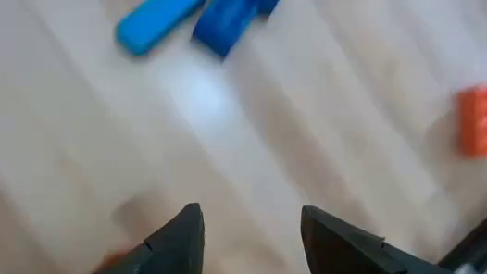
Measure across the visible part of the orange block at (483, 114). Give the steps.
Real span: about 6.4 cm
Endpoints: (483, 85), (483, 156)
Apparent span = 156 - 85 = 71 px
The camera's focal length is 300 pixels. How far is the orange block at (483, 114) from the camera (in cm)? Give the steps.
Depth = focal length * real span / apparent span = 300 * 6.4 / 71 = 27.0 cm
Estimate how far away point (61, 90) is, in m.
0.223
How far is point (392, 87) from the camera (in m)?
0.273
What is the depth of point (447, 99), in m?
0.283
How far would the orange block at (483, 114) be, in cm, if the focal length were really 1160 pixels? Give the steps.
Depth = focal length * real span / apparent span = 1160 * 6.4 / 71 = 104.6 cm
